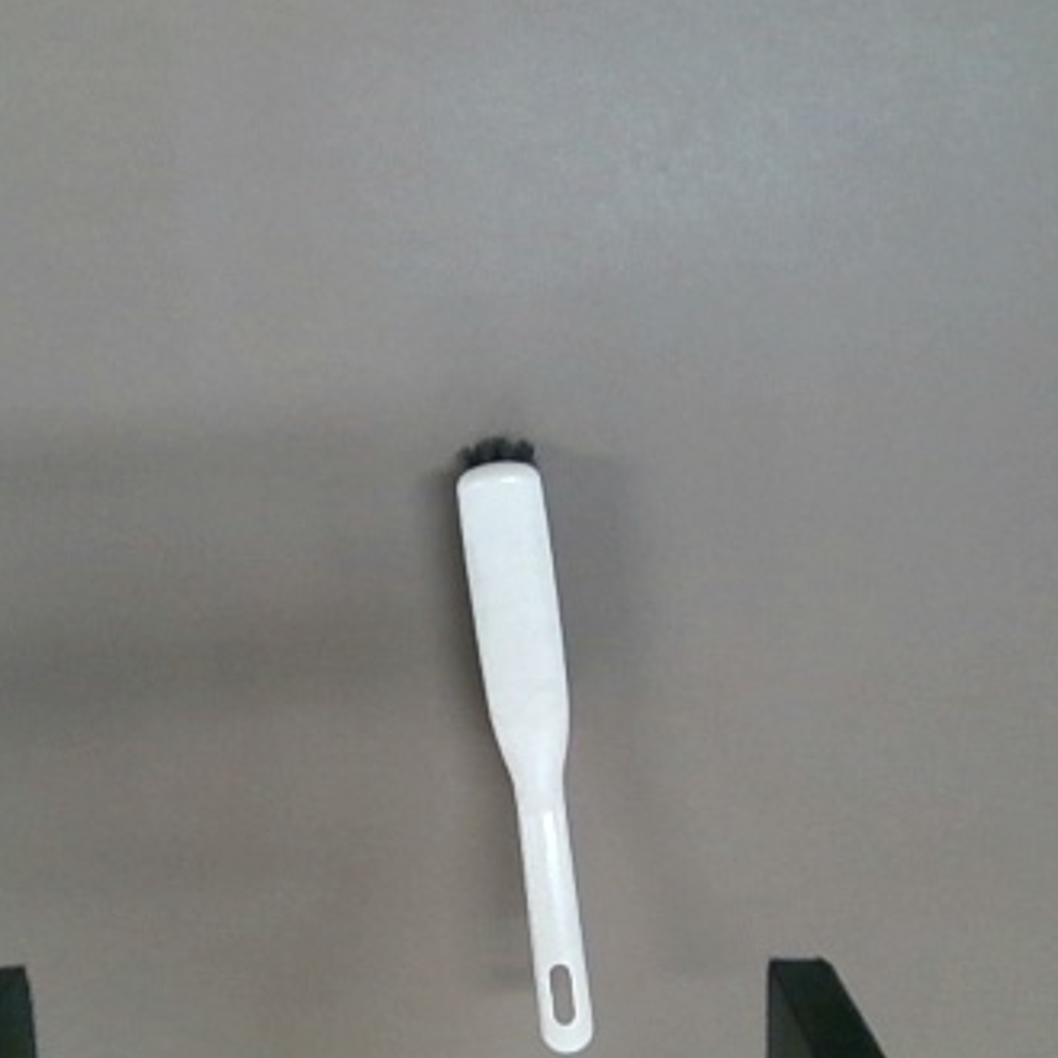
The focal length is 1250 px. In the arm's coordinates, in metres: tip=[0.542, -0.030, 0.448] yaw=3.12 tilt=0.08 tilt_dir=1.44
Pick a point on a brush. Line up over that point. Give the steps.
Brush: pixel (500, 496)
Spot straight below the gripper: (460, 475)
Offset right in the image ≈ 0.018 m
Offset up in the image ≈ -0.005 m
Image right, in the arm's axes = (cos(yaw), sin(yaw)) = (cos(3.12), sin(3.12)) = (-1.000, 0.022)
Image up, in the arm's axes = (-sin(yaw), cos(yaw)) = (-0.022, -1.000)
Move = offset right · image right + offset up · image up = 0.018 · (-1.000, 0.022) + (-0.005) · (-0.022, -1.000) = (-0.018, 0.005) m
Target = tip + move = (0.542, -0.030) + (-0.018, 0.005) = (0.524, -0.025) m
Length of the move = √((-0.018)² + 0.005²) = 0.019 m
Lined up before the move (within 0.02 m)? 0.019 < 0.02, so yes
